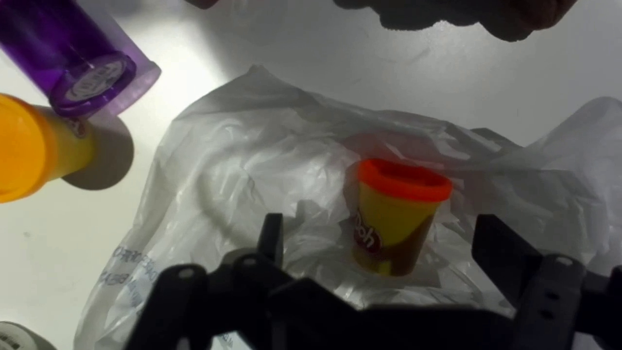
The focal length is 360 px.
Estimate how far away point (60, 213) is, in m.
0.22
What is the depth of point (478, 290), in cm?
21.6
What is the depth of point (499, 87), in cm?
21.1
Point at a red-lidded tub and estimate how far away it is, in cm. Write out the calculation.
Pixel: (396, 218)
Edge pixels: (385, 275), (407, 165)
Size in the image = sqrt((407 - 385)**2 + (275 - 165)**2) = 112 px
Actual size ~ 6.3 cm
Distance = focal length * actual size / size in the image = 360 * 6.3 / 112 = 20.2 cm
